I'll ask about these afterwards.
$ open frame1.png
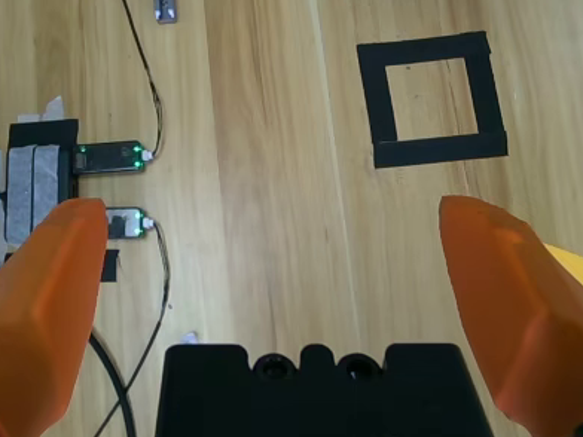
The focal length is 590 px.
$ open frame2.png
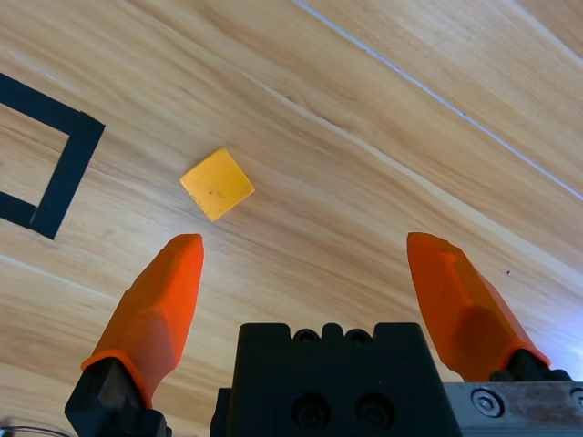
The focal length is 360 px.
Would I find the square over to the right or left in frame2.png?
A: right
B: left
B: left

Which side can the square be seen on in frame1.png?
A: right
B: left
A: right

